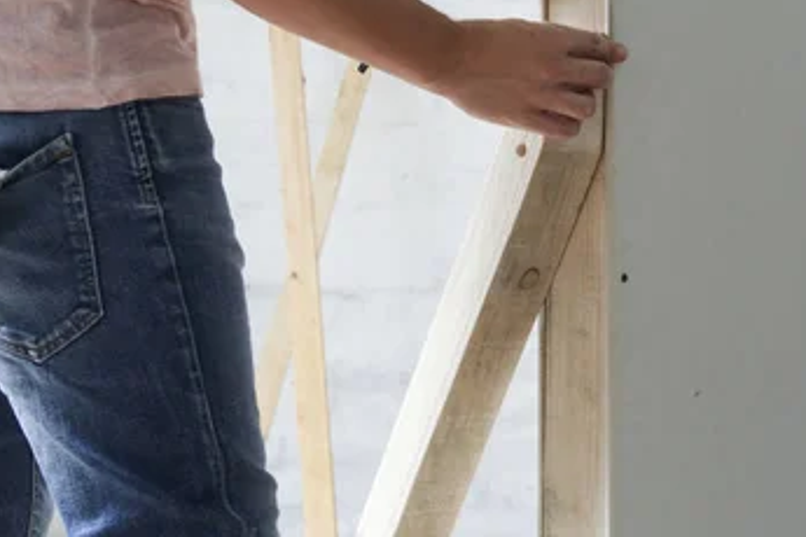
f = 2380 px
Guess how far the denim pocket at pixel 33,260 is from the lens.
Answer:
~170 cm
